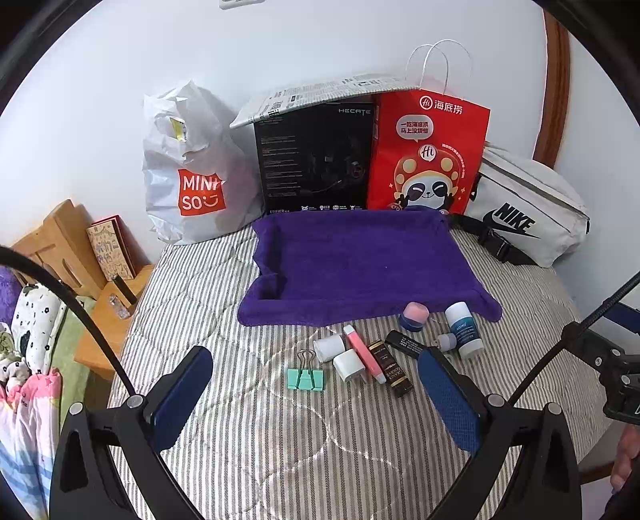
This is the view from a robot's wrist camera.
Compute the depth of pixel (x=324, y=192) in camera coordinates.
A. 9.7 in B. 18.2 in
B
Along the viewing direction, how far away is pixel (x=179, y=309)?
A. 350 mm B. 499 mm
A
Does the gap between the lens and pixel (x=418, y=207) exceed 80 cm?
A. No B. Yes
A
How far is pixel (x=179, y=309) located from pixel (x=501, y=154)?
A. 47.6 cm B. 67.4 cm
B
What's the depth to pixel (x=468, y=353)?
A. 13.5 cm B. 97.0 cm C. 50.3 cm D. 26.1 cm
D
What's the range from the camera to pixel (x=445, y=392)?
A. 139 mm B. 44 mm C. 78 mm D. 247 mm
C
